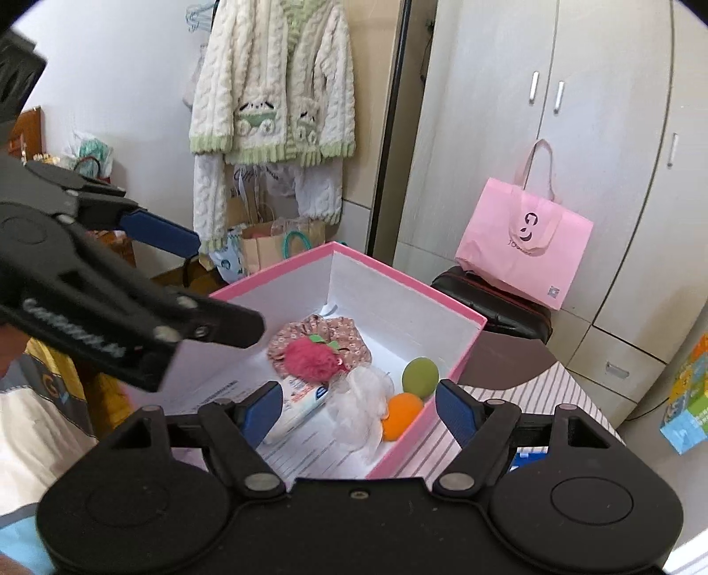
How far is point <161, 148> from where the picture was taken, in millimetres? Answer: The distance from the camera to point <161, 148> is 963 millimetres.
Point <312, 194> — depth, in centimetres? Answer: Along the camera's viewing axis, point <312, 194> is 101.9 centimetres out.
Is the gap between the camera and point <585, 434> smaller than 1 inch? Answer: No.
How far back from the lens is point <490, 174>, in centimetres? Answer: The range from the camera to point <490, 174> is 70.4 centimetres.
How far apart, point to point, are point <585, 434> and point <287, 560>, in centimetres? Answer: A straight line from point <585, 434> to point <287, 560> would be 7.8 centimetres long.
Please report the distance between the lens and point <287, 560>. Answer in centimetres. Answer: From the viewpoint of this photo, point <287, 560> is 3.7 centimetres away.
